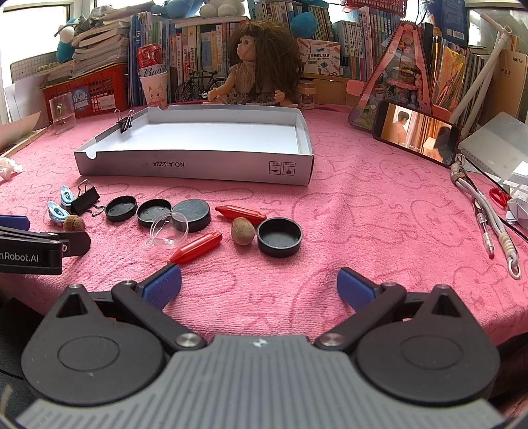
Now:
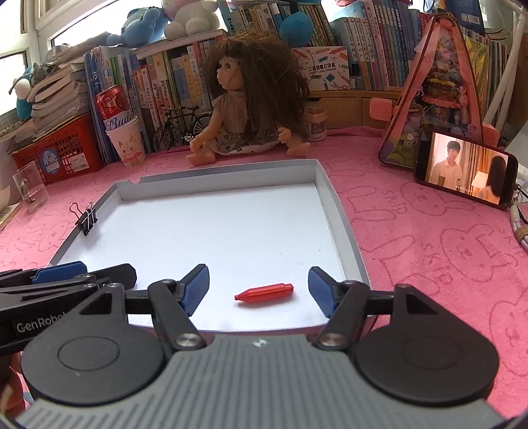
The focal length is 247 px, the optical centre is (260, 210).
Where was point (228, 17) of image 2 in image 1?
[252, 8]
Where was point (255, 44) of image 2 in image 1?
[268, 29]
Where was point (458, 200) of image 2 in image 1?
[405, 153]
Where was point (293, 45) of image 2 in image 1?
[299, 36]
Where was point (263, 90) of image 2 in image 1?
[269, 62]
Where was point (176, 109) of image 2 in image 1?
[198, 71]
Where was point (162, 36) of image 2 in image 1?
[197, 14]
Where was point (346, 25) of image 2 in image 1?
[343, 27]
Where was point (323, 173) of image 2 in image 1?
[300, 114]
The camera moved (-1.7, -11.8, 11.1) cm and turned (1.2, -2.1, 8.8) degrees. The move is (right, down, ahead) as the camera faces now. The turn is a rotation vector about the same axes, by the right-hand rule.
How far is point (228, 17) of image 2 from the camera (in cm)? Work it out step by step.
In image 1: (252, 8)
Lens distortion: too large to triangulate
Depth by eye ~ 40.8 cm
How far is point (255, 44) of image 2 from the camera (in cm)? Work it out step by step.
In image 1: (268, 29)
Lens distortion: too large to triangulate
Depth by eye ~ 32.5 cm
